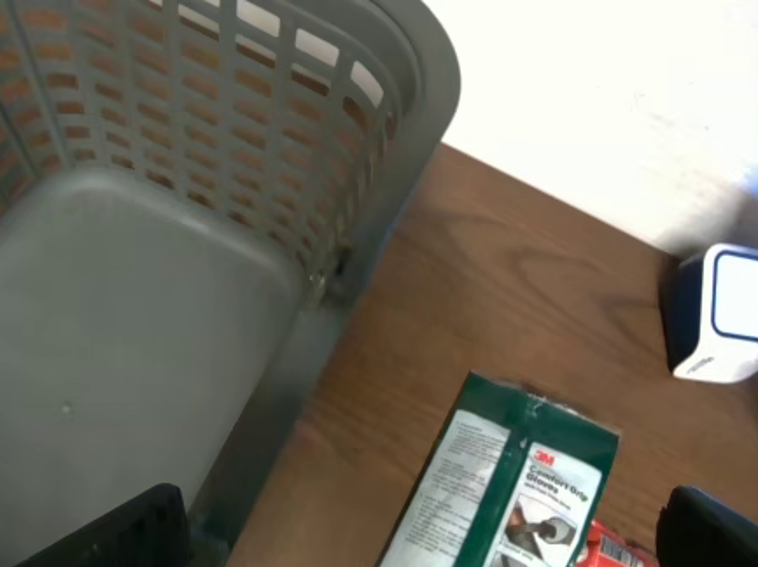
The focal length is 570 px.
The gripper should point straight at the grey basket near 380,105. How far must it move in each in-plane direction (inches)? Answer in a sentence.

Pointing the fingers straight at the grey basket near 380,105 calls for a shift of 0.8 inches to the left and 1.6 inches up.

How deep is the grey basket near 380,105 relative to the fingertips, in the gripper's pointing direction (inches)? Answer in a sentence.

The approach-axis offset between the TCP and the grey basket near 380,105 is 9.1 inches.

